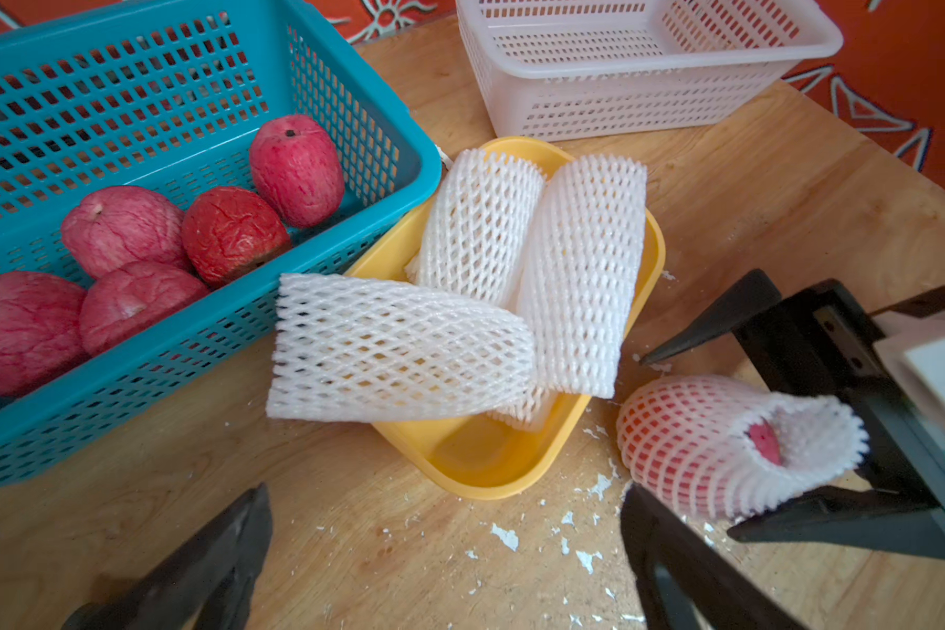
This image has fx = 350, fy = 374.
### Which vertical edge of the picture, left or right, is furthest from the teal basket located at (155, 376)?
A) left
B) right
B) right

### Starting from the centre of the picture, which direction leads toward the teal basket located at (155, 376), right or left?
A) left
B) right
A) left

